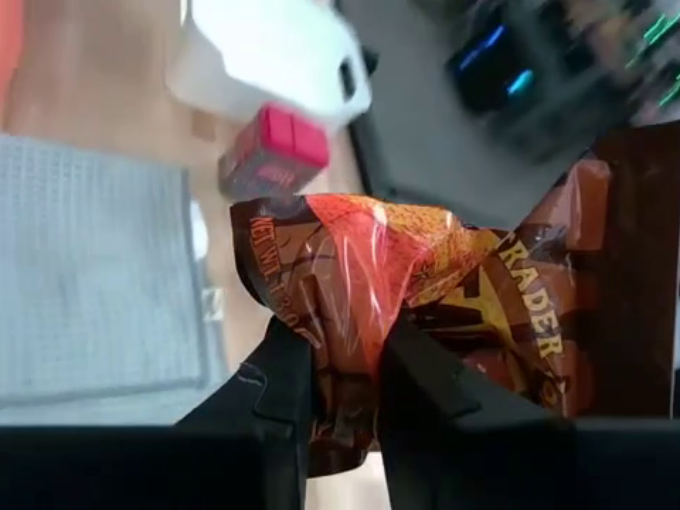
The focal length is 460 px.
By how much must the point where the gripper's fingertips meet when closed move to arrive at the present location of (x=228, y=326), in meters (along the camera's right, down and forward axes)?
(-0.088, 0.037, 0.240)

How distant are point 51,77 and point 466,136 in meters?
3.023

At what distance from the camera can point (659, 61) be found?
3.208 m

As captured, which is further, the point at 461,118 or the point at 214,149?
the point at 461,118

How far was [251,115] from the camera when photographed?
44.2cm

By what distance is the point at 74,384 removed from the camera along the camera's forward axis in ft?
0.854

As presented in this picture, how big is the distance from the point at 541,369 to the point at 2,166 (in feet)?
1.072

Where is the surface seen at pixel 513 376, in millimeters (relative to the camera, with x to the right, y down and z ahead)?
(41, 29, 115)

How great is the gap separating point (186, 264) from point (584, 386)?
0.938 ft

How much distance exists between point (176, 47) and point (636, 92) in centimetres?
360.7

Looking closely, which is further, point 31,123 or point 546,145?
point 546,145

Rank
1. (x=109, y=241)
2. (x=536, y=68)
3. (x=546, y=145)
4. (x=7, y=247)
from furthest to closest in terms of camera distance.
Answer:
1. (x=546, y=145)
2. (x=536, y=68)
3. (x=109, y=241)
4. (x=7, y=247)

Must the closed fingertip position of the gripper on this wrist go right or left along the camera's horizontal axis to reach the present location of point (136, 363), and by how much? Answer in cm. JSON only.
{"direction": "left", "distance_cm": 13.3}

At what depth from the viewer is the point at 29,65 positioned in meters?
0.330

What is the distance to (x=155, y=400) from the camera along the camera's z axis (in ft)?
0.942

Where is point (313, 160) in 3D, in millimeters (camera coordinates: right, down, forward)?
(-22, -77, 379)

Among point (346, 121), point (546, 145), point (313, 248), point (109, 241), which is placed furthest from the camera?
point (546, 145)

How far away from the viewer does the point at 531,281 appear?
0.390 ft

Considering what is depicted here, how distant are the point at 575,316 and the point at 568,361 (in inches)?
0.45

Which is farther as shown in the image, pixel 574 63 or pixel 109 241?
pixel 574 63

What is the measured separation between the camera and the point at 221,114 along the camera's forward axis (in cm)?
43.5

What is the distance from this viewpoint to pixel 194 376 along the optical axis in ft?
1.021

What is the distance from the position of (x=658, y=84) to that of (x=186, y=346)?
3875mm

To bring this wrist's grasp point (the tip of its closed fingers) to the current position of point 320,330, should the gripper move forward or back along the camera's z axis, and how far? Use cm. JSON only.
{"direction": "back", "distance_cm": 2.3}

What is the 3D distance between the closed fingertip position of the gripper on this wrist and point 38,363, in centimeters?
23.0

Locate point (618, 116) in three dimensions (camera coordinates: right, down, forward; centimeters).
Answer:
(197.0, -98.3, 342.0)

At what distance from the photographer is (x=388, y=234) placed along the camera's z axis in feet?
0.329
